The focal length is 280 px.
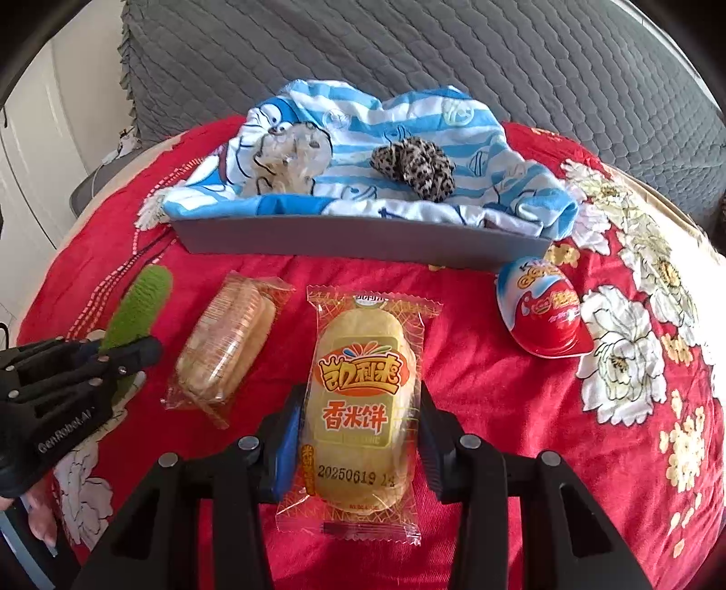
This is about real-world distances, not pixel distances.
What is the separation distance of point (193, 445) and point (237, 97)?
670mm

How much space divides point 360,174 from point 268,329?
0.180 metres

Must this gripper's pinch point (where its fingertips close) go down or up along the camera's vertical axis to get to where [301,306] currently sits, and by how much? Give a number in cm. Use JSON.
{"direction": "up", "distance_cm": 4.3}

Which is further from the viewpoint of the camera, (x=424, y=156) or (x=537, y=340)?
(x=424, y=156)

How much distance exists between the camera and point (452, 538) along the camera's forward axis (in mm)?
90

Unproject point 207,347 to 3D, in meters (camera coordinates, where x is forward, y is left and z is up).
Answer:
(0.138, 0.086, -0.017)

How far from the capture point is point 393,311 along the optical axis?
11.1cm

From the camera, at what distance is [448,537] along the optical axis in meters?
0.091

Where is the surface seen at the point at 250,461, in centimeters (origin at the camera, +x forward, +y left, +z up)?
(6.7, 3.1, -4.1)

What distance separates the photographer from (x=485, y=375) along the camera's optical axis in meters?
0.138

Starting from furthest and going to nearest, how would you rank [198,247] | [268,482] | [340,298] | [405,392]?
[198,247]
[340,298]
[405,392]
[268,482]

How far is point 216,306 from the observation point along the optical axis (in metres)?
0.154

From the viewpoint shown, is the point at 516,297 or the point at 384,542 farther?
the point at 516,297

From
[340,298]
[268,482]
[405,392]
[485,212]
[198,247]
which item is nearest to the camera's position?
[268,482]

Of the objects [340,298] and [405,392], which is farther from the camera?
[340,298]

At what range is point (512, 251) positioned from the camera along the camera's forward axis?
159 mm

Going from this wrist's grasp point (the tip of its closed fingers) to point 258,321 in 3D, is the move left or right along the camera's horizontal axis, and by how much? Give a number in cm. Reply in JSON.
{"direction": "left", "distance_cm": 6.0}

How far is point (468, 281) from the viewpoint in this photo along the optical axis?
17.5cm

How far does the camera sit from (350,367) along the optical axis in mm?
100

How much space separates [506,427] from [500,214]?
12.1 centimetres

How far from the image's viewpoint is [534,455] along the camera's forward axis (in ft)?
0.354

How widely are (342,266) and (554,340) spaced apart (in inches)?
5.57

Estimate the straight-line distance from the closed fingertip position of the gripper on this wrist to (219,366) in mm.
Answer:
77

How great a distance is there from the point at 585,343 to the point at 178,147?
60.1cm

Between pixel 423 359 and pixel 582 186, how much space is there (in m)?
0.321

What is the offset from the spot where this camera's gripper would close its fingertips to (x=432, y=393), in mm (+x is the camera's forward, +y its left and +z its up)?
(5, -35, -2)

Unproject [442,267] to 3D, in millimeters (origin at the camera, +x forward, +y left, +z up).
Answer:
(184, -56, 34)
